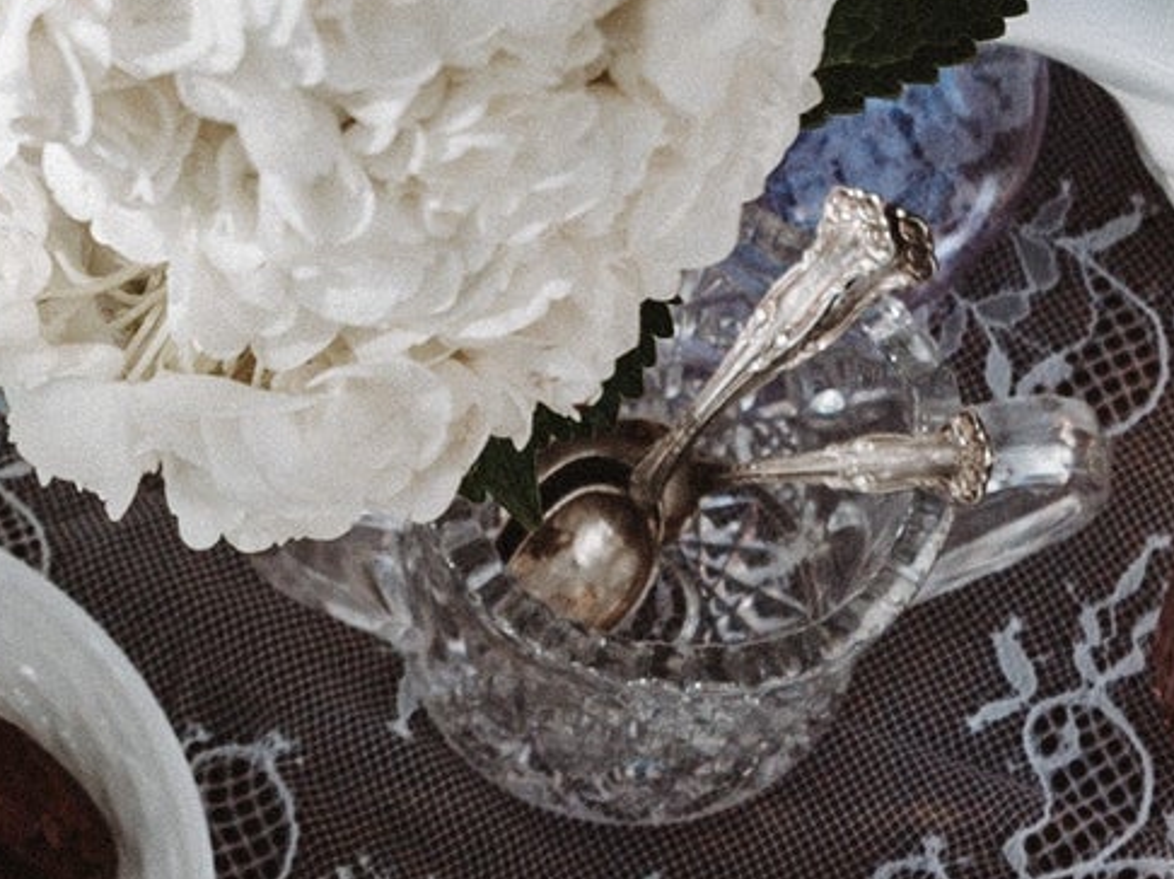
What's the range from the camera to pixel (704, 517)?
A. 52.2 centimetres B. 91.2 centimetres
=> B.
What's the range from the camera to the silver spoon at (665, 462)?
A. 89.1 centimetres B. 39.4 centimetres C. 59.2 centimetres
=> A.
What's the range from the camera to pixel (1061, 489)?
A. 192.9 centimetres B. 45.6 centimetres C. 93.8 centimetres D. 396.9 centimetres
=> C.
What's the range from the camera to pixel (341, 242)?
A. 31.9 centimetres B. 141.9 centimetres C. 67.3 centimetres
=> C.
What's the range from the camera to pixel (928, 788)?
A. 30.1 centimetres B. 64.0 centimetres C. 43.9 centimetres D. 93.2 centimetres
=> D.
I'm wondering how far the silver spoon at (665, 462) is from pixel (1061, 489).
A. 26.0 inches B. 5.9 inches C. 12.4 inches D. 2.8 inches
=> D.
